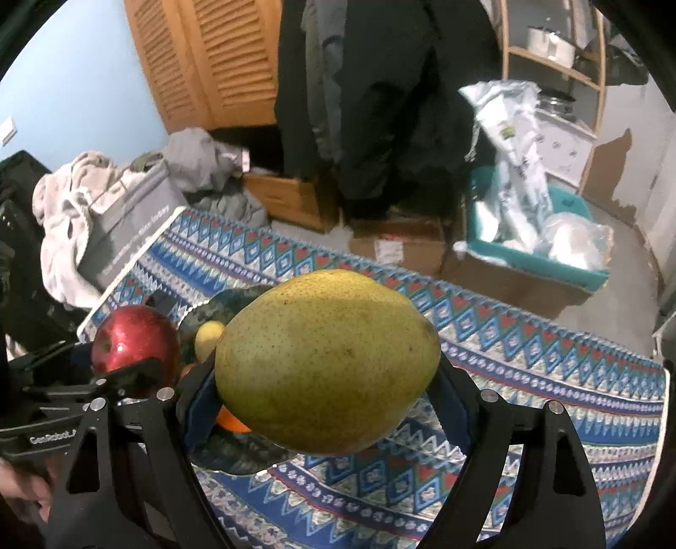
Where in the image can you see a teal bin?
[537, 249]

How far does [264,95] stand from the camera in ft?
1.964

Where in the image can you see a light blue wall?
(72,85)

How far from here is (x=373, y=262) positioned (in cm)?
37.1

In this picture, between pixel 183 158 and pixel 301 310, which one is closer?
pixel 301 310

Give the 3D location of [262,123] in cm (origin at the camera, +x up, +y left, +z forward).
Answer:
(45.6, 19.6, 68.5)

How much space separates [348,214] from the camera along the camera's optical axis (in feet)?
2.921

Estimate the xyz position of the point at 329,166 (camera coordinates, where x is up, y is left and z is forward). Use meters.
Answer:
(0.267, -0.007, 0.613)

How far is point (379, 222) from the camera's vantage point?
771mm

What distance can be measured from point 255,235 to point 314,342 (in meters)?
0.397

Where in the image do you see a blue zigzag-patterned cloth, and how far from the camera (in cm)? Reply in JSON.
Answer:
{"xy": [528, 355], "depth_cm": 24.9}

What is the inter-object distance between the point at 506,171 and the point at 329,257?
0.374m

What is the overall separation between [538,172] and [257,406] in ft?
2.183

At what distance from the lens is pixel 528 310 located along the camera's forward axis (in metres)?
0.461

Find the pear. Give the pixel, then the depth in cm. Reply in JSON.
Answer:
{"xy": [327, 359], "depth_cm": 7.4}

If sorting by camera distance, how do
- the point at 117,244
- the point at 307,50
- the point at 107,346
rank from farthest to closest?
the point at 117,244 > the point at 307,50 > the point at 107,346

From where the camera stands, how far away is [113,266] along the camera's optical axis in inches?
17.78

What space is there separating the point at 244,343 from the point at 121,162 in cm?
120.0

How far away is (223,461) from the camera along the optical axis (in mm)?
230

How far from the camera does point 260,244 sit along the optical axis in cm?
43.2

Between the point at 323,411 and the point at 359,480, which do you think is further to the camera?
the point at 359,480
